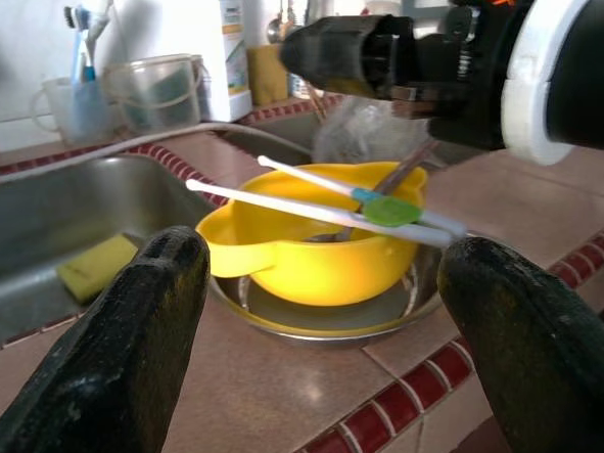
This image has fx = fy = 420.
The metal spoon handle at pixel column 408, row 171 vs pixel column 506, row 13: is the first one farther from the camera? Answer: yes
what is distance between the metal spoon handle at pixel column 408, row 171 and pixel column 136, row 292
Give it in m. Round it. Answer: About 0.22 metres apart.
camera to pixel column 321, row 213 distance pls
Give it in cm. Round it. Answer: 21 centimetres or so.
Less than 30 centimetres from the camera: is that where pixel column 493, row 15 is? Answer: yes
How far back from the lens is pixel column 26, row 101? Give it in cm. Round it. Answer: Looks like 52 centimetres.
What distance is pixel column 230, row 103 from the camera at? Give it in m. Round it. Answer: I'd estimate 0.59 metres.
